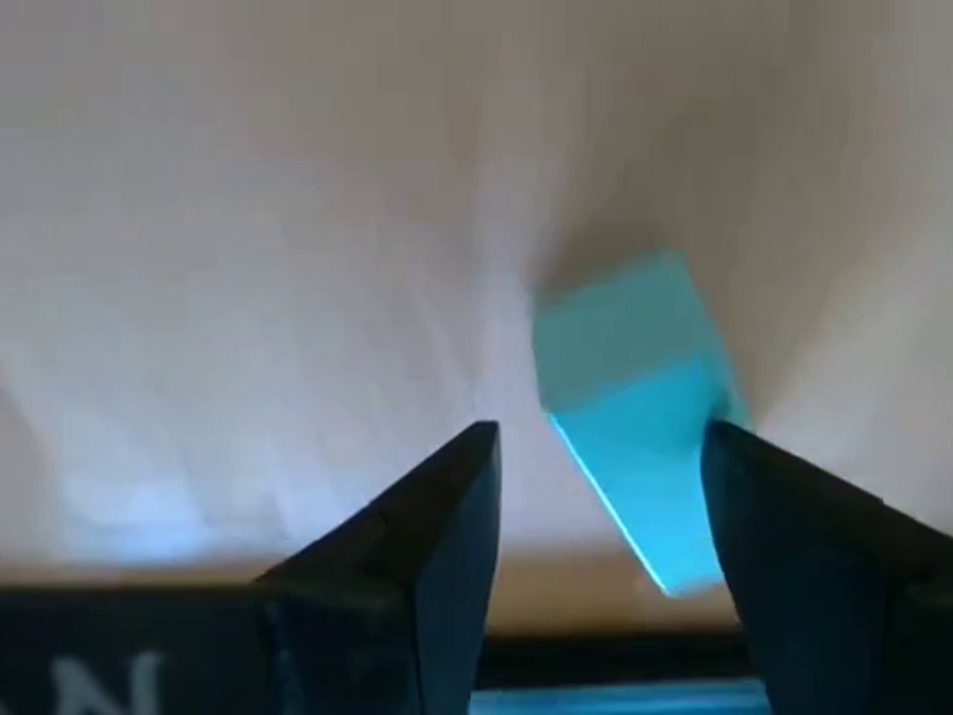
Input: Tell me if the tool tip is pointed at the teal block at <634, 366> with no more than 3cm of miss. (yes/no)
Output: Yes.
